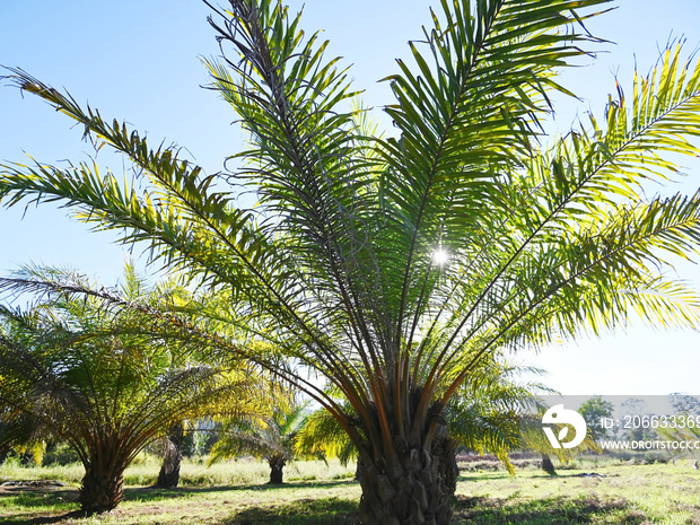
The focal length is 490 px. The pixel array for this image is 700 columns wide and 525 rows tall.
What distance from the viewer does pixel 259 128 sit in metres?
3.52

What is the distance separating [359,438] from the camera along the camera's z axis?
5.57 m

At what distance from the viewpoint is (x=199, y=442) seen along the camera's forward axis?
35.3m

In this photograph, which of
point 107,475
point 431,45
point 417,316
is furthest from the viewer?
point 107,475

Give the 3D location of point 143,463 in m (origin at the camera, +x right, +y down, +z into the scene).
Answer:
(-10.47, 10.21, 24.60)

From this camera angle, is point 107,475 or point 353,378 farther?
point 107,475

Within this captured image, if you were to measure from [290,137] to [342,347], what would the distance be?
3.14m

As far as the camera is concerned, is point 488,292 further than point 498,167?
Yes

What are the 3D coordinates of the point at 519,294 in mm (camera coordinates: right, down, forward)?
(1820, 339, 5269)

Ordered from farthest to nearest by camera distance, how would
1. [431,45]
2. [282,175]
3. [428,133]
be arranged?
[282,175] → [428,133] → [431,45]

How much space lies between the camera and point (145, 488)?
1585 centimetres

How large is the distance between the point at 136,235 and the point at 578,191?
414 cm

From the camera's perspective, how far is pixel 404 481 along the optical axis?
510cm

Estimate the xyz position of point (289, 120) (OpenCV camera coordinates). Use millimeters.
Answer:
(-421, -990, 3391)

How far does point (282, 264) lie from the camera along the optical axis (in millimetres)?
4883

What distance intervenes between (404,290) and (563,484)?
11.2 m

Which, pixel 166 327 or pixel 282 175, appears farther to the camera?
pixel 166 327

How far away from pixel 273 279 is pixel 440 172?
2136 millimetres

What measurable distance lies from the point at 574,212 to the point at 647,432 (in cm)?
4133

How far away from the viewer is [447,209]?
13.8ft

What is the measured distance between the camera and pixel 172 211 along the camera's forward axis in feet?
15.5

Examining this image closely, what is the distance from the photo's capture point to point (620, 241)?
4626mm

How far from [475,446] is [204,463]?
19.3 metres
